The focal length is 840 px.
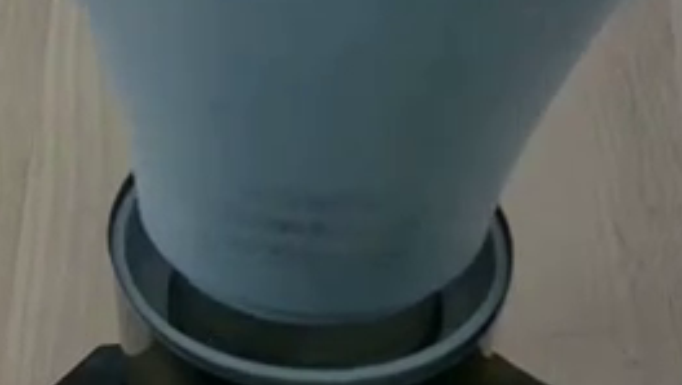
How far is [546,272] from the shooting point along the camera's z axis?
20.4 centimetres

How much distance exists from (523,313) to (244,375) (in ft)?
0.463

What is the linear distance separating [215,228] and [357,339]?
0.016m

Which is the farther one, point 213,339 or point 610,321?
point 610,321

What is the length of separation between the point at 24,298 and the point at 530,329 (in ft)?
0.421

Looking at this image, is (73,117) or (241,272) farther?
(73,117)

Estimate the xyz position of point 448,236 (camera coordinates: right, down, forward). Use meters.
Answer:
(0.008, 0.004, 0.069)

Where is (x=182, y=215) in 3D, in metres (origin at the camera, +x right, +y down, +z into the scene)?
(-0.013, 0.002, 0.065)

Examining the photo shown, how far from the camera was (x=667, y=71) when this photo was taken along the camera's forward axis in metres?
0.218

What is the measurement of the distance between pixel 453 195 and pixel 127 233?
1.16 inches

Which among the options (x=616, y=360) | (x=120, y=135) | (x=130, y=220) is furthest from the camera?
(x=120, y=135)

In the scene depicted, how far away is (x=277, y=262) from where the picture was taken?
0.065m

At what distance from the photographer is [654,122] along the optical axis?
0.702 ft

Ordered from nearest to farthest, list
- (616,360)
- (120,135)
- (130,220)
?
1. (130,220)
2. (616,360)
3. (120,135)

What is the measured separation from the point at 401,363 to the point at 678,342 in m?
0.142

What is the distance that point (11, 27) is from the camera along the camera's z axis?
0.800ft

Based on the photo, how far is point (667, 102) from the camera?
215mm

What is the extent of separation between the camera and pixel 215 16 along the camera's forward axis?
5.1cm

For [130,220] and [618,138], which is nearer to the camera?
[130,220]

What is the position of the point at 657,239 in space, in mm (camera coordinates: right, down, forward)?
(72, 11, 204)

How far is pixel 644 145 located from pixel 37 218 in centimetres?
15.6

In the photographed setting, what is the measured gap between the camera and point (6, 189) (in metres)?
0.226

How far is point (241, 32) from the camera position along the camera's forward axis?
51mm
